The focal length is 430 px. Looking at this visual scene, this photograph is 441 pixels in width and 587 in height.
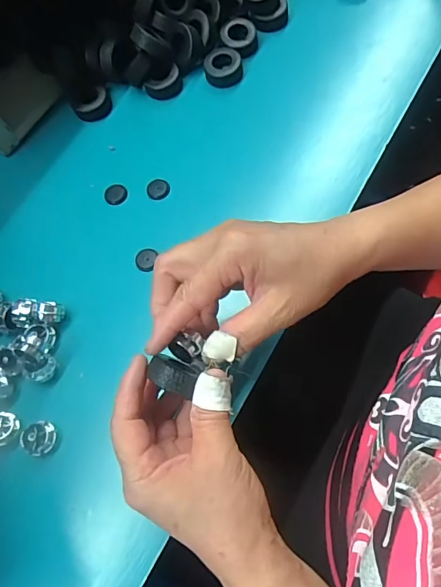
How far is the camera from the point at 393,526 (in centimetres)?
18.9

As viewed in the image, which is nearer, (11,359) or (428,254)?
(428,254)

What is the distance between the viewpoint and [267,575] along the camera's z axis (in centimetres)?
22.4

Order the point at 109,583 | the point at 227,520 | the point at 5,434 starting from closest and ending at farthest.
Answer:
the point at 227,520
the point at 109,583
the point at 5,434

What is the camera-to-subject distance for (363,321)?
0.51 metres

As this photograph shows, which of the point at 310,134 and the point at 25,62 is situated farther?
the point at 25,62

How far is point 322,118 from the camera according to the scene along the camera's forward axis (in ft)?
1.41

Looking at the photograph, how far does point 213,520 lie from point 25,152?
0.43 m

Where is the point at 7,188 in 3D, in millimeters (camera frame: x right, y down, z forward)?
(-214, -104, 473)

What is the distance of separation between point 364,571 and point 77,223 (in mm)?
371

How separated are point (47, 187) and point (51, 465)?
27.2 centimetres

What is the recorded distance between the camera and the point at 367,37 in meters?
0.47

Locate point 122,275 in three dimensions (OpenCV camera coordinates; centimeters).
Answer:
(-8.6, -1.5, 40.0)

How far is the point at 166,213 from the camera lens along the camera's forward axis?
41.5cm

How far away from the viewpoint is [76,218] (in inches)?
17.08

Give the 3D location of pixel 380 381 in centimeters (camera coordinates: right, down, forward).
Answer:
(19.5, 10.8, 50.4)

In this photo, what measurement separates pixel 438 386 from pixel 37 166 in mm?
437

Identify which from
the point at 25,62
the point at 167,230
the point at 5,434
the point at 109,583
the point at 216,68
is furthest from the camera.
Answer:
the point at 25,62

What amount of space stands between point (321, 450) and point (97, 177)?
389 mm

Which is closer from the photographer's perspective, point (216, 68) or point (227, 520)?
point (227, 520)

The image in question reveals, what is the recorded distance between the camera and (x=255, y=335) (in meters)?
0.26

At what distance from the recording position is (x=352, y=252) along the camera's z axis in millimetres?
262

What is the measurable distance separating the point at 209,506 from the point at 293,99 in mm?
380
